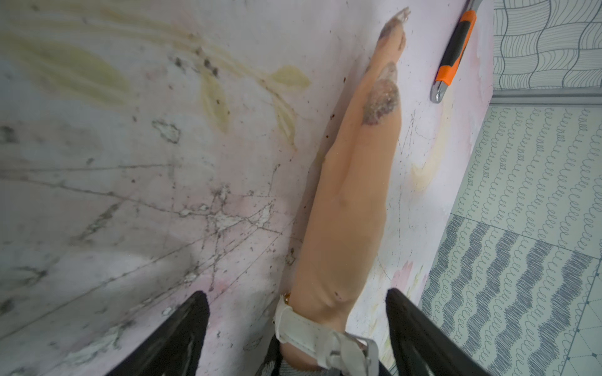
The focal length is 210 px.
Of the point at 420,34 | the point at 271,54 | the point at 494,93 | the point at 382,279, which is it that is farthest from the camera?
the point at 494,93

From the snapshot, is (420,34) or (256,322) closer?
(256,322)

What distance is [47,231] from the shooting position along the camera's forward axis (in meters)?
0.069

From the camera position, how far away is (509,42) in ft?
1.502

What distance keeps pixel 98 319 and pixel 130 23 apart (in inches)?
4.17

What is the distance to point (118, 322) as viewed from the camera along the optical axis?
90 millimetres

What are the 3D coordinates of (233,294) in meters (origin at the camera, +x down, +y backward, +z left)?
(0.064, -0.129, 0.039)

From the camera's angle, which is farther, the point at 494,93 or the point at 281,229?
the point at 494,93

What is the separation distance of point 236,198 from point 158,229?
0.123 ft

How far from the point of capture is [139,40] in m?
0.073

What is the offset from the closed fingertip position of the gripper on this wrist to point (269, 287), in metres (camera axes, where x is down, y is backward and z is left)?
(0.018, -0.054, 0.019)

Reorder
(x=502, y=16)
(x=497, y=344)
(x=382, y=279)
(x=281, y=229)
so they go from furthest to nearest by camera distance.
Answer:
(x=497, y=344), (x=502, y=16), (x=382, y=279), (x=281, y=229)

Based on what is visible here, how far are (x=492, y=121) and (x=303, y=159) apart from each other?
76.9 cm

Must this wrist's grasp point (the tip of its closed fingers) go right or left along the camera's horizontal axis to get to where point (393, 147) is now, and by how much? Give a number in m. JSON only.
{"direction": "right", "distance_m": 0.054}

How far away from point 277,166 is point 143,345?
9.2cm

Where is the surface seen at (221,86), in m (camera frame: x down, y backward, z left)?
(-0.041, -0.095, 0.034)

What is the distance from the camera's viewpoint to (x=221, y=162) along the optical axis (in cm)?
10.4

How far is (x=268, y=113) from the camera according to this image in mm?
115

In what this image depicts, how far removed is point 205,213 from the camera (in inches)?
4.11

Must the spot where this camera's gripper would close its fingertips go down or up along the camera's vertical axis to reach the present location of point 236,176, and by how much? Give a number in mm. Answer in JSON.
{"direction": "up", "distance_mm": 54}

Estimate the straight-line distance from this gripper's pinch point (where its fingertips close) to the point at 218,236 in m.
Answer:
0.051

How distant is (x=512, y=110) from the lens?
23.60 inches

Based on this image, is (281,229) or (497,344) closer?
(281,229)

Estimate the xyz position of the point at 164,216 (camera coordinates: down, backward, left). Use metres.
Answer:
(0.013, -0.092, 0.058)

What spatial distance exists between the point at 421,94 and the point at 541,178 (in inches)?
22.12

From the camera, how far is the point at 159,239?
93 mm

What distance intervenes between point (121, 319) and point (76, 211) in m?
0.049
